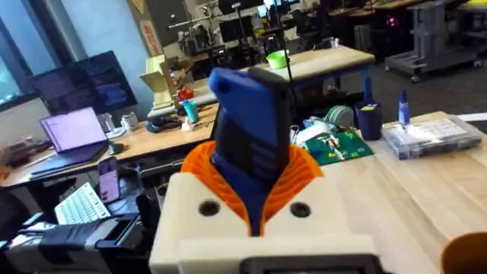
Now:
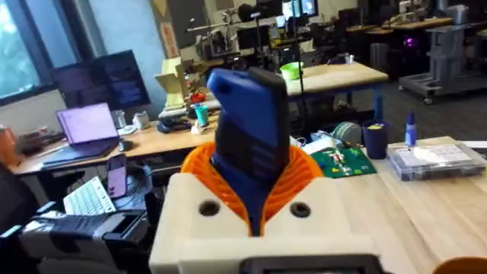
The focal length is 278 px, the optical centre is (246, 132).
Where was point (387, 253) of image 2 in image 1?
[391, 234]
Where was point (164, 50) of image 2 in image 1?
[147, 49]
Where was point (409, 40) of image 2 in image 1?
[392, 20]
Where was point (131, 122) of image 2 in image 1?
[119, 125]
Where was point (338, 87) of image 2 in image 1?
[326, 72]
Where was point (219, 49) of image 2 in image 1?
[203, 44]
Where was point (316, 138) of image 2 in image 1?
[309, 125]
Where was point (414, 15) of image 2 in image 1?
out of view
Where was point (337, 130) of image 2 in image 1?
[329, 115]
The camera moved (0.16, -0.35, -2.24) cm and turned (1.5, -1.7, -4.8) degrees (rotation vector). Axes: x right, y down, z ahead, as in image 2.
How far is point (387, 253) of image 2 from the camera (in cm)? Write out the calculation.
Match in image 1: (391, 234)
Lens distortion: small
Without the rotation = (391, 234) rotated by (-1.5, 1.7, 4.8) degrees = (394, 257)
Disparity in x = 394 - 387 = 7 px, too small to triangulate
Estimated depth: about 51.9 cm
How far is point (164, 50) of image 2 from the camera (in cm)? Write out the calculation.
Match in image 1: (147, 49)
Lens distortion: small
Without the rotation = (147, 49) rotated by (-1.5, 1.7, 4.8) degrees = (164, 50)
Disparity in x = 164 - 164 = 0 px, too small to triangulate
Estimated depth: about 292.2 cm
